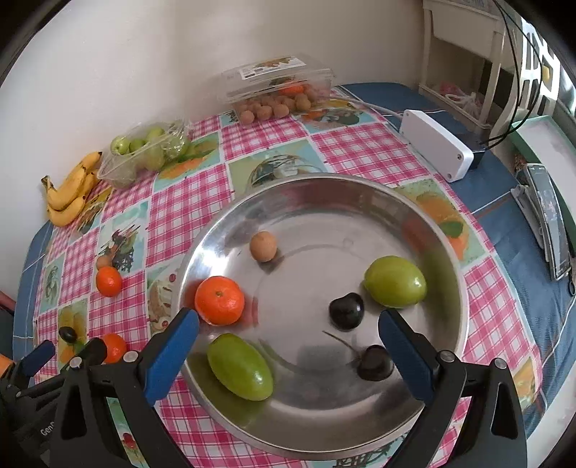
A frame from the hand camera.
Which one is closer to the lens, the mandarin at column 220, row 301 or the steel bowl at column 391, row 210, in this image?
the mandarin
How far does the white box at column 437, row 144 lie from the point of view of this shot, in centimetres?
20.9 cm
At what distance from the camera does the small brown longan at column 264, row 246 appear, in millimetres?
188 mm
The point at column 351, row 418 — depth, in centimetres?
12.1 cm
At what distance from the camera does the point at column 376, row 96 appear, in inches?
13.6 in
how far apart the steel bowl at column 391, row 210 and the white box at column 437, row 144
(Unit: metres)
0.138 m
